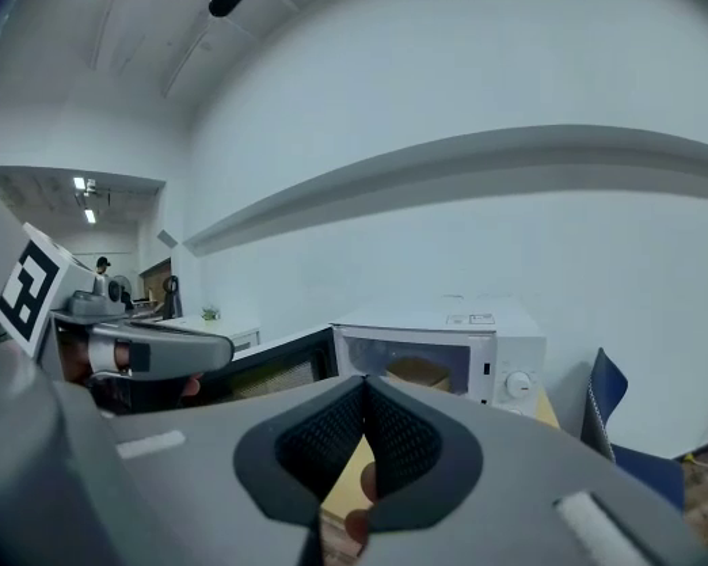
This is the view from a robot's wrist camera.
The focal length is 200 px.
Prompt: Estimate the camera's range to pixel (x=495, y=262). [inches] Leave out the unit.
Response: 23.8

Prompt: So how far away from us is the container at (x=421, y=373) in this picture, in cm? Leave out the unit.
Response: 48.0

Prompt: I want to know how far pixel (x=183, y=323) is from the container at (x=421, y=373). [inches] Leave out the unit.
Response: 73.5

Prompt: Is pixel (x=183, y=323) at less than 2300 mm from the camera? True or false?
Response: true

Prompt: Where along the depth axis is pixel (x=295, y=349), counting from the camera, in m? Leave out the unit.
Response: 0.388

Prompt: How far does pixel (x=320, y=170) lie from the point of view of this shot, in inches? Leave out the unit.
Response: 30.2

